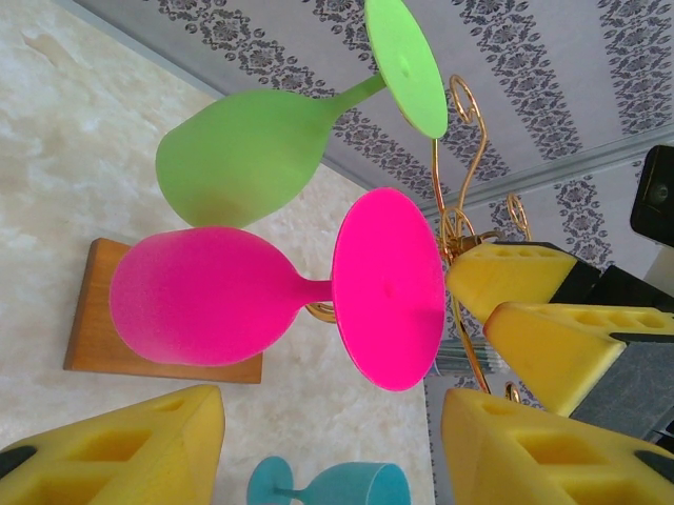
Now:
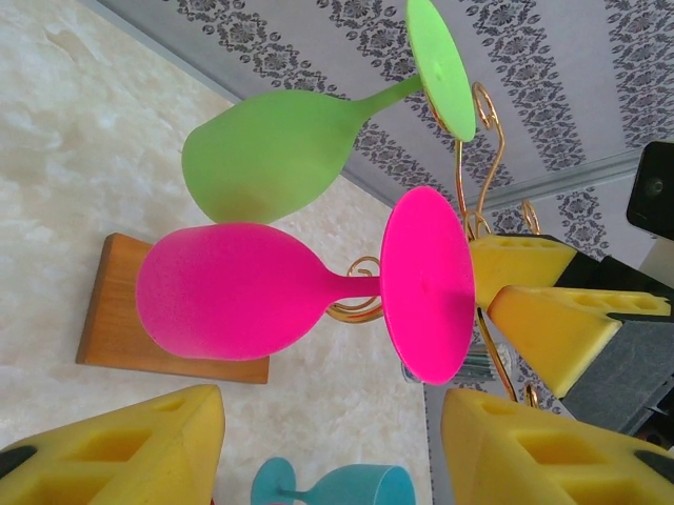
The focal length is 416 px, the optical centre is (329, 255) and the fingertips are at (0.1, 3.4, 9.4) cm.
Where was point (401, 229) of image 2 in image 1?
[358, 232]
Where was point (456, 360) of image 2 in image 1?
[423, 368]
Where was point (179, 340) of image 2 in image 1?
[155, 346]
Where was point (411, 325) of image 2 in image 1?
[370, 333]
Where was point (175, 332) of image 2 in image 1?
[150, 338]
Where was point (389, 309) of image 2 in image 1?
[342, 317]
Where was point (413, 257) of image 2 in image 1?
[373, 262]
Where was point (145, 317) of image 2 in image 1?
[119, 323]
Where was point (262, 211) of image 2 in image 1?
[237, 214]
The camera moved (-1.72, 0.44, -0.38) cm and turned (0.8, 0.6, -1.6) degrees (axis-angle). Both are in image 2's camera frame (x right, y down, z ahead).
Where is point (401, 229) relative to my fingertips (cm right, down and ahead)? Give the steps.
Match in image 1: (358, 232)
Lens distortion: small
With the camera's turn undone = (358, 232) rotated by (-0.8, -0.6, 1.6) degrees = (354, 239)
Shift in x = 354 - 401 = -47 px
Pixels from centre = 354 - 329 = 25 px
Depth = (focal length * move right - pixels from centre * move ahead) / shift = (416 * (-1.72) - 25 * (-0.38)) / (-47) = (-715.52 - (-9.5)) / (-47) = -706.02 / (-47) = 15.0 cm
Right of the camera = (x - centre x) * depth / focal length = (401 - 329) * 15.0 / 416 = 2.6 cm
Down from the camera = (y - centre y) * depth / focal length = (229 - 255) * 15.0 / 416 = -0.9 cm
Offset = (right, down, depth) - fingertips = (2.6, -0.9, 15.0) - (0.1, 3.4, 9.4) = (2.5, -4.3, 5.6) cm
Would the fingertips close on that exact spot? no
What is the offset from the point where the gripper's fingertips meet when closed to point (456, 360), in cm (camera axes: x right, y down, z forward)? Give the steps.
Match in image 1: (423, 368)
Lens distortion: small
With the camera's turn undone = (423, 368) rotated by (-0.8, -0.6, 1.6) degrees = (416, 377)
Shift in x = 416 - 456 = -40 px
Pixels from centre = 416 - 329 = 87 px
Depth = (focal length * move right - pixels from centre * move ahead) / shift = (416 * (-1.72) - 87 * (-0.38)) / (-40) = (-715.52 - (-33.06)) / (-40) = -682.46 / (-40) = 17.1 cm
Right of the camera = (x - centre x) * depth / focal length = (456 - 329) * 17.1 / 416 = 5.2 cm
Down from the camera = (y - centre y) * depth / focal length = (360 - 255) * 17.1 / 416 = 4.3 cm
Offset = (right, down, depth) - fingertips = (5.2, 4.3, 17.1) - (0.1, 3.4, 9.4) = (5.1, 0.9, 7.7) cm
Would the fingertips close on that exact spot? no
